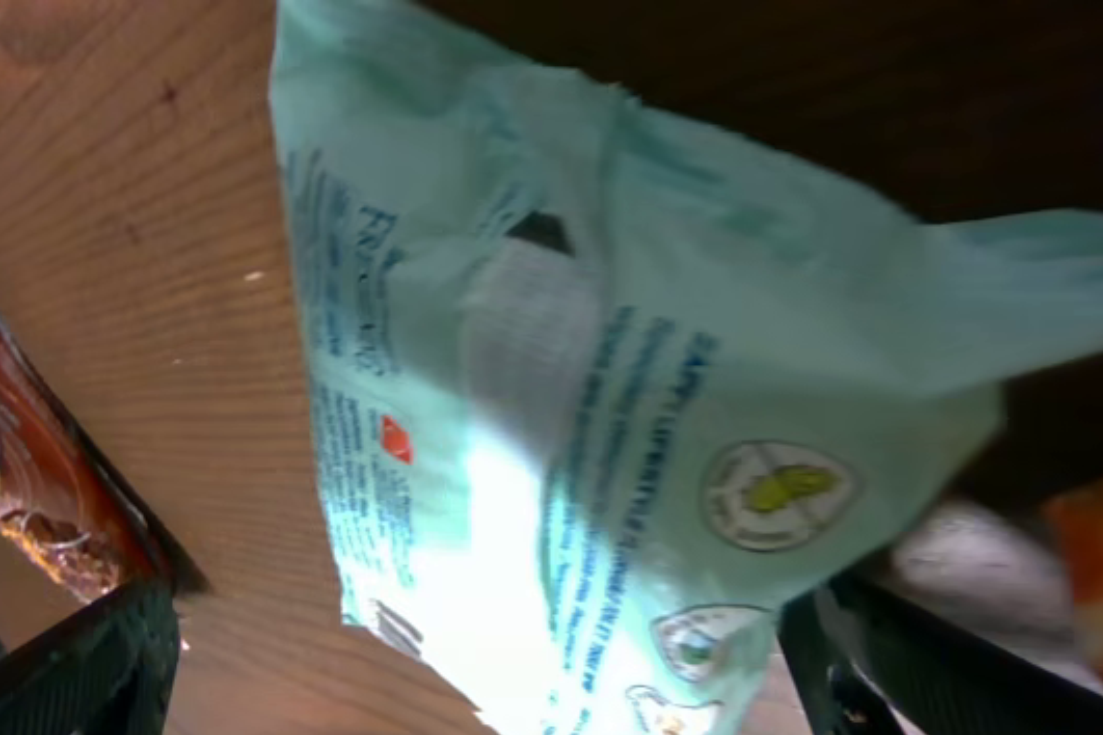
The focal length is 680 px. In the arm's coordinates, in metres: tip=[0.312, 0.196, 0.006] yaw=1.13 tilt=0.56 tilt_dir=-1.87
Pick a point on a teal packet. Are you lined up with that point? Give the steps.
Teal packet: at (663, 356)
Where the gripper would land: (468, 618)
Error right in the picture ~ 0.023 m
Error up in the picture ~ 0.052 m
Picture right, in the arm's axes = (cos(yaw), sin(yaw)) = (cos(1.13), sin(1.13)) = (0.427, 0.904)
Picture up, in the arm's axes = (-sin(yaw), cos(yaw)) = (-0.904, 0.427)
Move = error right * picture right + error up * picture up = 0.023 * (0.427, 0.904) + 0.052 * (-0.904, 0.427) = (-0.037, 0.043) m
New position = tip + move = (0.312, 0.196) + (-0.037, 0.043) = (0.275, 0.239) m
Length of the move = sqrt((-0.037)**2 + 0.043**2) = 0.057 m
Lined up (within 0.02 m)? 0.057 >= 0.02, so no
